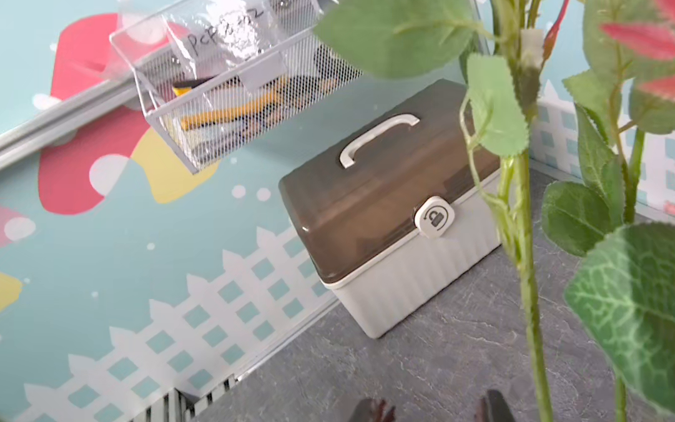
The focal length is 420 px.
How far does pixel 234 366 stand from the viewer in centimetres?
81.4

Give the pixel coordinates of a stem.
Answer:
[531,296]

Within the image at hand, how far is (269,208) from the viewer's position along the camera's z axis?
0.73 metres

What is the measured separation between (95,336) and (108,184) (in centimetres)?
22.0

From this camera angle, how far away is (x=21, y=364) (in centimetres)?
69.3

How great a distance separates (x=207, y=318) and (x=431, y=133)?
47.4 cm

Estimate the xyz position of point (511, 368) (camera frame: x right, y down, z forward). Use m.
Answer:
(0.214, 0.180, 0.489)

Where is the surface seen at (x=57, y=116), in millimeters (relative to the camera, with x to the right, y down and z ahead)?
(-321, -107, 574)

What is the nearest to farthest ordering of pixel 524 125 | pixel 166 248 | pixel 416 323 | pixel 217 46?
pixel 524 125 → pixel 217 46 → pixel 416 323 → pixel 166 248

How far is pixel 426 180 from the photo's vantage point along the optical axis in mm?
548

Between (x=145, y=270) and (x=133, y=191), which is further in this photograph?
(x=145, y=270)

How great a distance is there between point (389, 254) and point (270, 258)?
272mm

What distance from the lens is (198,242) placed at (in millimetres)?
712

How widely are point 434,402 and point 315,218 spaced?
258 millimetres

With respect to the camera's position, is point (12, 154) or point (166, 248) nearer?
point (12, 154)

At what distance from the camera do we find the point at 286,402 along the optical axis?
2.091 feet

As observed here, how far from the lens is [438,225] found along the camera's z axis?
55.1cm

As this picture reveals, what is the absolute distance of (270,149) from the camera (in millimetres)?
697
